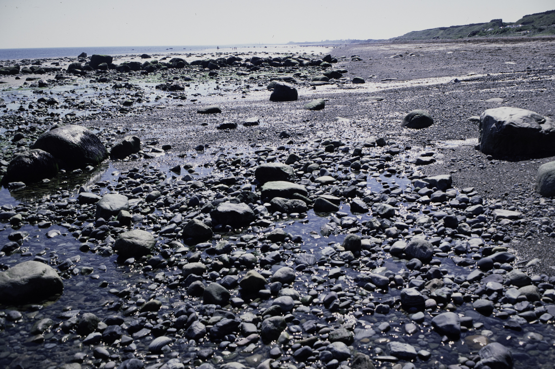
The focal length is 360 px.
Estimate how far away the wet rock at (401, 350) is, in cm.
348.8
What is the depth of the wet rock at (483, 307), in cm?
399.4
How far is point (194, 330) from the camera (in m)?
3.90
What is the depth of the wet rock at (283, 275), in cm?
482.0
